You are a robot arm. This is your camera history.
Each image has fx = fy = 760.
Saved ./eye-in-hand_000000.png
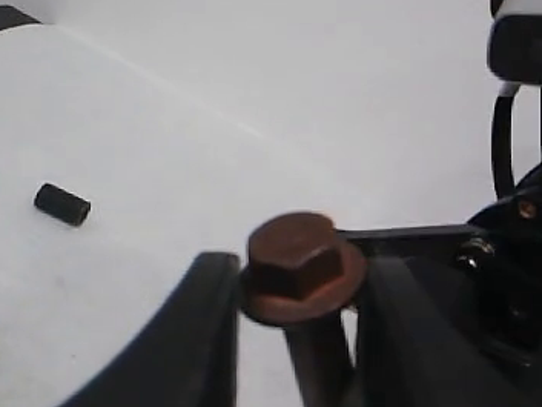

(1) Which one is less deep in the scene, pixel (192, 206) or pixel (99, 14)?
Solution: pixel (192, 206)
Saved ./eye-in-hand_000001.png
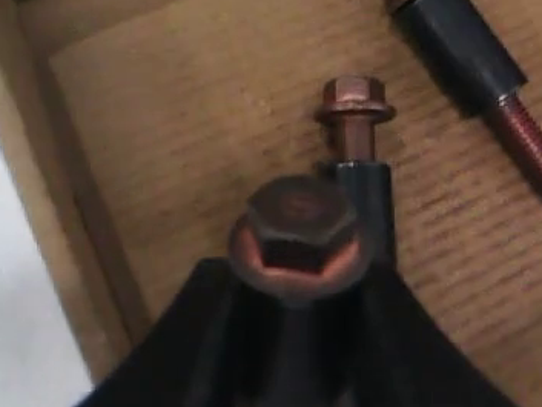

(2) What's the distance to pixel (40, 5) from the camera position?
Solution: 7 inches
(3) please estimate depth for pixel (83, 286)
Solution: 6 inches
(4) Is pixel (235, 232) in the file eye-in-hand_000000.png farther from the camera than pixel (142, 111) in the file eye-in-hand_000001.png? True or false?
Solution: true
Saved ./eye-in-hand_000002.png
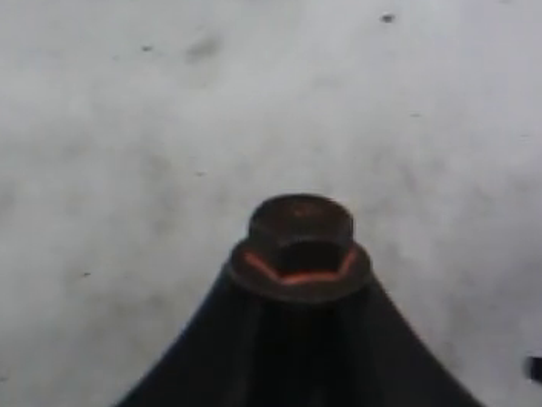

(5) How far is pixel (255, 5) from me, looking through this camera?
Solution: 12 inches
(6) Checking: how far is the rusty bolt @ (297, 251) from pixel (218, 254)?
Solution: 7 inches
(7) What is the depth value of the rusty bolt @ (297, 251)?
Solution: 4 inches
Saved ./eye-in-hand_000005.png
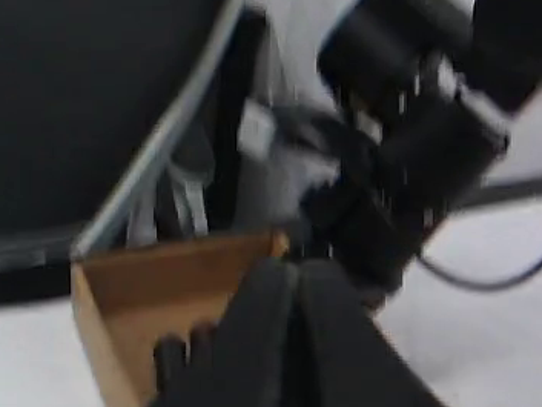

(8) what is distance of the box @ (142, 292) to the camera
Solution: 21 inches
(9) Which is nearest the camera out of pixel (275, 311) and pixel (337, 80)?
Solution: pixel (275, 311)
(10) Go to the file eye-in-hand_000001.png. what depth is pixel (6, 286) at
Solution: 7 inches
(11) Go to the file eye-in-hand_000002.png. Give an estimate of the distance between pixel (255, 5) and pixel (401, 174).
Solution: 4 inches
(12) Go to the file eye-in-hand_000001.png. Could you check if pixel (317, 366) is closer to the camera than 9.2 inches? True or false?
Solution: true
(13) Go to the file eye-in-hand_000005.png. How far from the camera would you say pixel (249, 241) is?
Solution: 22 inches
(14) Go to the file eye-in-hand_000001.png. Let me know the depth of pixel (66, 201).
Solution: 7 inches
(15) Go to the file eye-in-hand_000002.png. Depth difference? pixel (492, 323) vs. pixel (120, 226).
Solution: 3 inches
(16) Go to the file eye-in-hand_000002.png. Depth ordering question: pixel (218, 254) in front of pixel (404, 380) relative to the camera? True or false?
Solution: false
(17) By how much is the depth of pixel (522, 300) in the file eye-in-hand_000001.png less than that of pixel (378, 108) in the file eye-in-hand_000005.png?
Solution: 8 inches
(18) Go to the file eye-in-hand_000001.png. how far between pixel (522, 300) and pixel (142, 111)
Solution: 4 inches
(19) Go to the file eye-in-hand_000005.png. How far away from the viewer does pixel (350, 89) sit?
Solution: 17 inches
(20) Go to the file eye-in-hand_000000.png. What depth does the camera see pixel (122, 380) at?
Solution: 3 inches
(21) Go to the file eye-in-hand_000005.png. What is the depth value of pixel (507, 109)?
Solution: 16 inches
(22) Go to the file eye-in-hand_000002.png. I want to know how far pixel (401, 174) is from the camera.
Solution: 13 inches
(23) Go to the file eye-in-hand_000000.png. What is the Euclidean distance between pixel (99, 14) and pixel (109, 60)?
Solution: 2 inches
